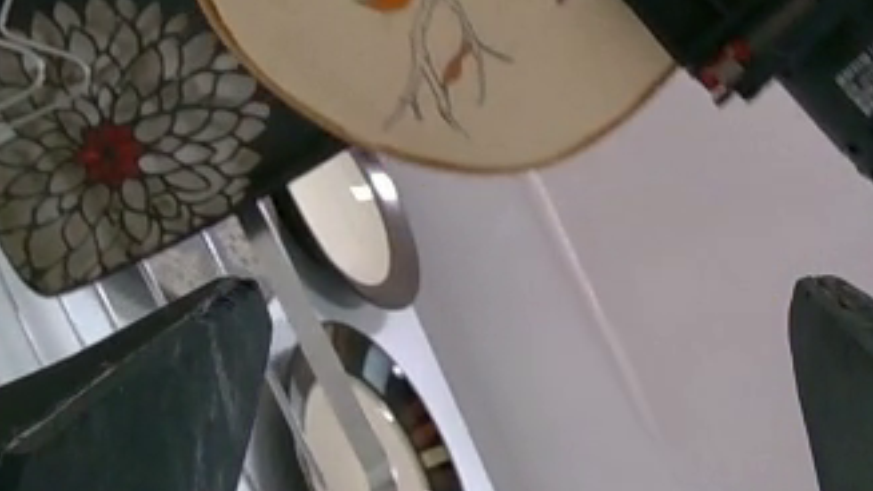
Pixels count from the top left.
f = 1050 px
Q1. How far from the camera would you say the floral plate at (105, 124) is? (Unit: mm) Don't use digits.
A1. four hundred fifty millimetres

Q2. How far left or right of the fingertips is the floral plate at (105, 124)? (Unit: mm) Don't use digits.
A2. one hundred ninety-two millimetres to the left

